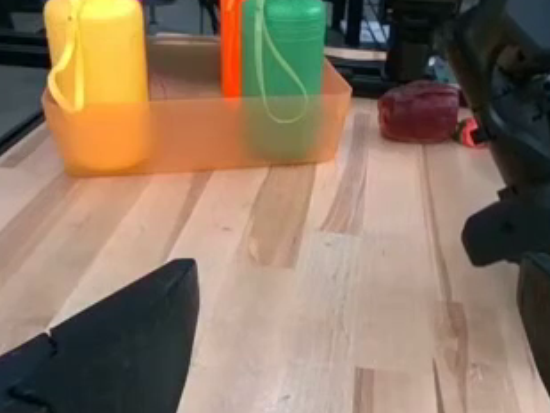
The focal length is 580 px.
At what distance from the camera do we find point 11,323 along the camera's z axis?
1.134 ft

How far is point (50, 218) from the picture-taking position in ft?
1.44

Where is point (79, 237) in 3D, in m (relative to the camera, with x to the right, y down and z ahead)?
(-0.137, 0.022, 0.419)

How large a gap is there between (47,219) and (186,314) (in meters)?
0.37

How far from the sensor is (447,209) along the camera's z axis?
46.3 centimetres

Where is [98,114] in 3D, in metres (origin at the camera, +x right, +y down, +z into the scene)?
(-0.135, -0.071, 0.457)

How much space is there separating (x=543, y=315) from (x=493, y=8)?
232mm

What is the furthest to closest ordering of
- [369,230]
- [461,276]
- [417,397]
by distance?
[369,230] → [461,276] → [417,397]

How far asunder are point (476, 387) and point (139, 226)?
0.26m

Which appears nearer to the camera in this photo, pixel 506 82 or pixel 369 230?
pixel 506 82

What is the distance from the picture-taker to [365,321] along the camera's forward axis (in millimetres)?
352

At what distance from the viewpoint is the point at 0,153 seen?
1.716ft

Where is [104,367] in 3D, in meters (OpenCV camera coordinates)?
(-0.020, 0.019, 0.072)

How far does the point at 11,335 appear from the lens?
0.34 m

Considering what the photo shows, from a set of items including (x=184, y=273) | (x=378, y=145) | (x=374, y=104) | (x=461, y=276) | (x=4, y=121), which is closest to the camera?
(x=184, y=273)

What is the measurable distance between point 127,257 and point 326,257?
136mm

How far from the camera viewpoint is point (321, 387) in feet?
1.02

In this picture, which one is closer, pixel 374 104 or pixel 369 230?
pixel 369 230

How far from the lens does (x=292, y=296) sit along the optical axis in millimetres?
371

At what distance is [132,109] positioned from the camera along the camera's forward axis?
46.0cm

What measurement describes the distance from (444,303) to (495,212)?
94 millimetres

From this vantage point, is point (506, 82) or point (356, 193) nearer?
point (506, 82)

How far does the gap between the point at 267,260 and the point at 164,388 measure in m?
0.31
